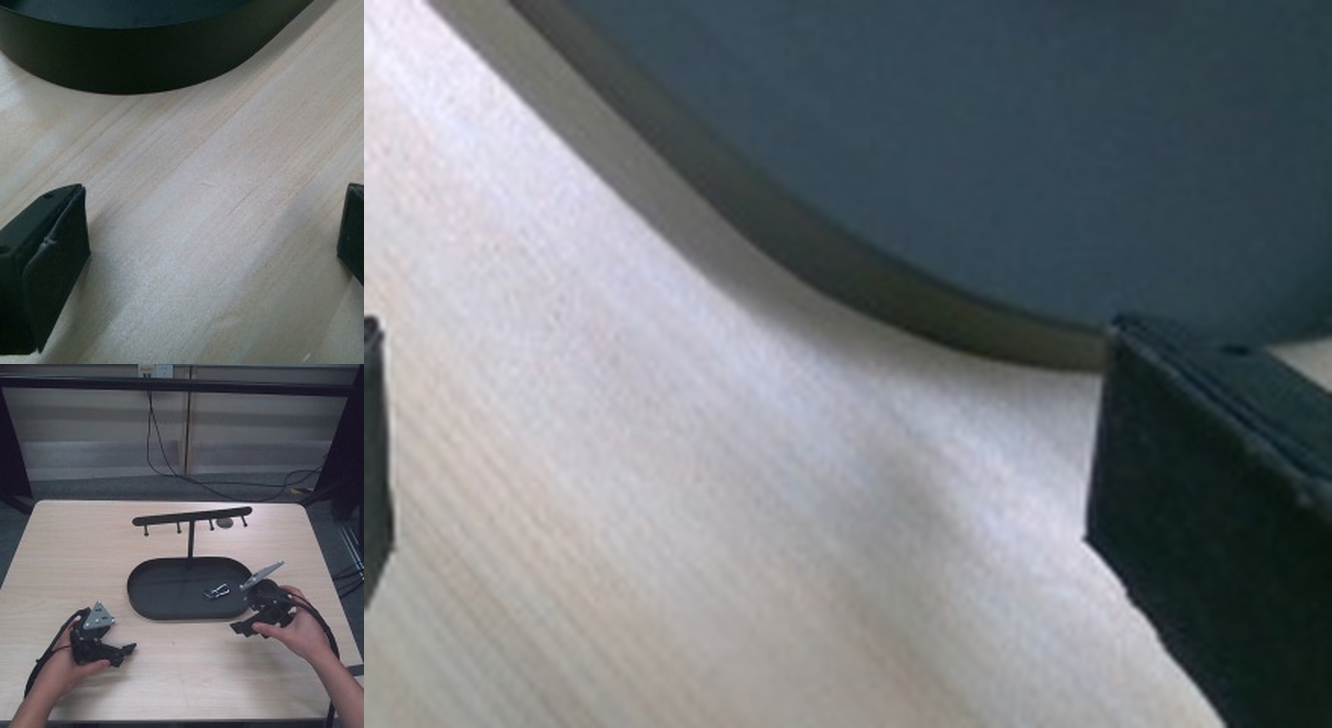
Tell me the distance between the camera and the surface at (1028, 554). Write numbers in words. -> six inches
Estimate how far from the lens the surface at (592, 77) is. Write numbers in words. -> six inches
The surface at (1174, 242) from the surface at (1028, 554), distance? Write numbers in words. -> two inches
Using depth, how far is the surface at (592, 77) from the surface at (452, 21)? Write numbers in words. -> one inch
